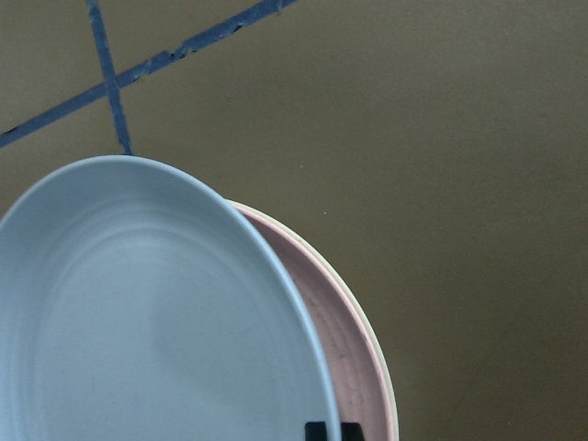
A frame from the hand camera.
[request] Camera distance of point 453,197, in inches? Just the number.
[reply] 8.3
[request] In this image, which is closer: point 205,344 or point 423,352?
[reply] point 205,344
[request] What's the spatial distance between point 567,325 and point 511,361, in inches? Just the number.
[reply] 1.2
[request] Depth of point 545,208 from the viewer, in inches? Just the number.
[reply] 7.8
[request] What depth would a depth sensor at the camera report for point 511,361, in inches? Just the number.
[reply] 7.9
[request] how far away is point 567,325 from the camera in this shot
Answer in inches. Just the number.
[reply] 7.6
